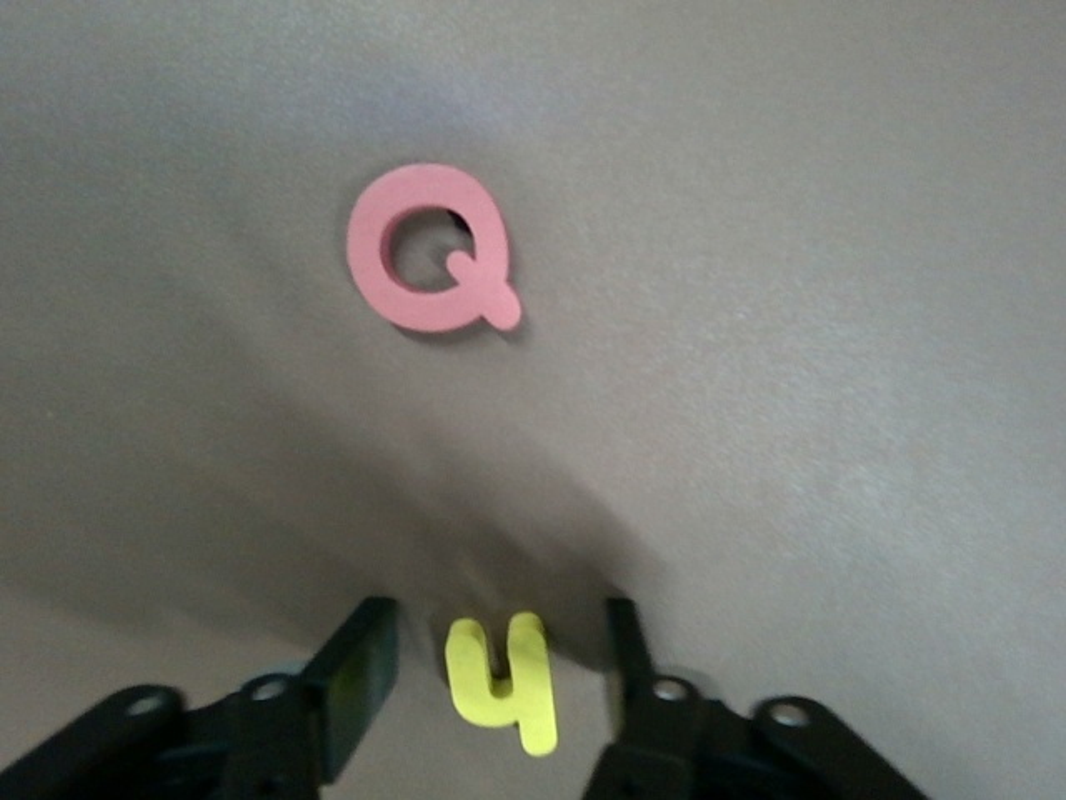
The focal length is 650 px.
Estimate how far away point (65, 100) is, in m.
0.126
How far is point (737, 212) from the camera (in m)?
0.135
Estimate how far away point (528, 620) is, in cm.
15.0
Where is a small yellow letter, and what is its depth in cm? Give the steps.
Location: (532, 684)
Endpoints: (451, 693), (552, 682)
Size in the image = √((552 − 451)² + (693 − 682)²) = 102 px
Actual size ≈ 2.3 cm
Depth = focal length × actual size / size in the image = 650 × 2.3 / 102 = 14.7 cm
